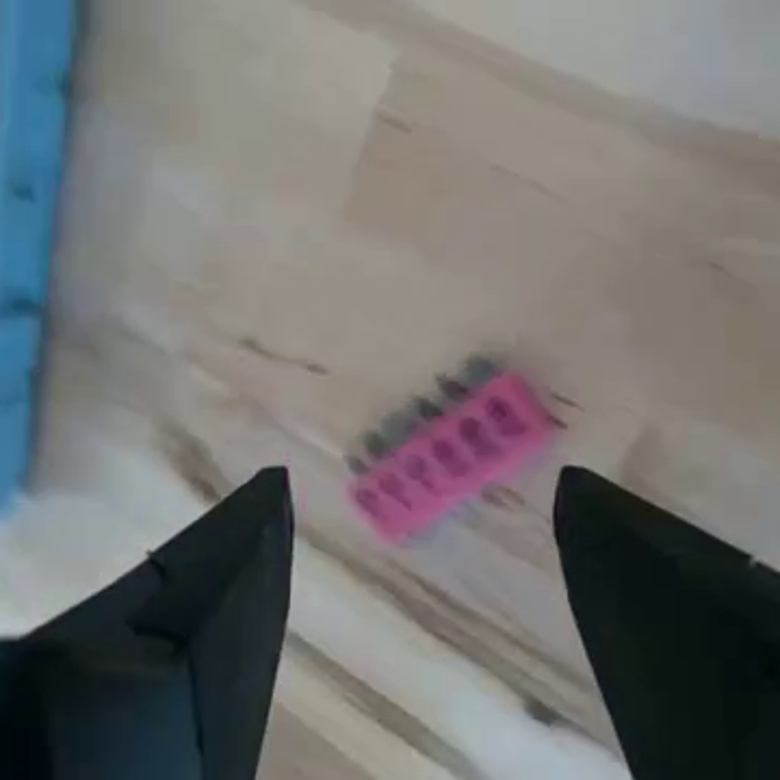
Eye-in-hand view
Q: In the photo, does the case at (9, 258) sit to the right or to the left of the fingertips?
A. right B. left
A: B
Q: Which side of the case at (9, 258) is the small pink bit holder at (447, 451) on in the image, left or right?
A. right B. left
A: A
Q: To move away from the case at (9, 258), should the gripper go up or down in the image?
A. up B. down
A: B
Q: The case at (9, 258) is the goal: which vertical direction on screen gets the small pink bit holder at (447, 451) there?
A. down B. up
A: B
